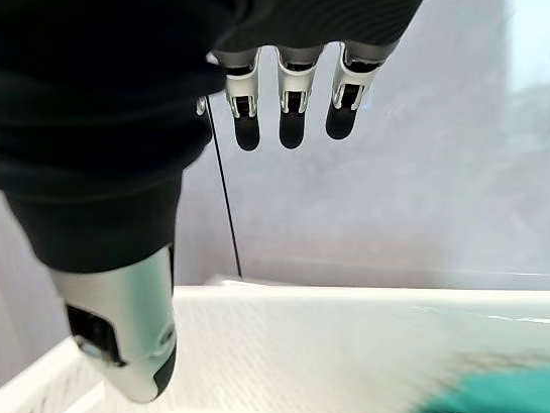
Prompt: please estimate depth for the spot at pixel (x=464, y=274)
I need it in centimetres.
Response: 46.1cm

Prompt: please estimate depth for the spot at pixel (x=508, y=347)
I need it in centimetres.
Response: 25.2cm

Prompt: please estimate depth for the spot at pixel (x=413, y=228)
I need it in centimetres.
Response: 47.2cm

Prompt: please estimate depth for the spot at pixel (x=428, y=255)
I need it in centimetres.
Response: 47.2cm

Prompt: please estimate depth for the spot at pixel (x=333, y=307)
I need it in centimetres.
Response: 28.8cm

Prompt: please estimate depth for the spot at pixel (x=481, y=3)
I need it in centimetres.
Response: 39.2cm

